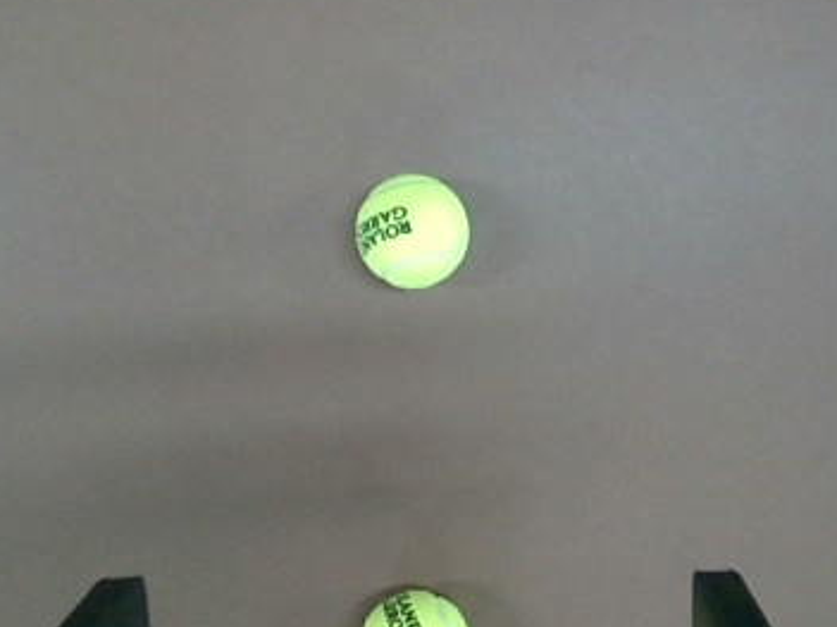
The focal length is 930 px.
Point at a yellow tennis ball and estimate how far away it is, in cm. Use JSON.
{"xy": [411, 225], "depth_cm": 52.5}
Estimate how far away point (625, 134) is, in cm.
58.4
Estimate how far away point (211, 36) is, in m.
0.580
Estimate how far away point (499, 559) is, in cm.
58.7
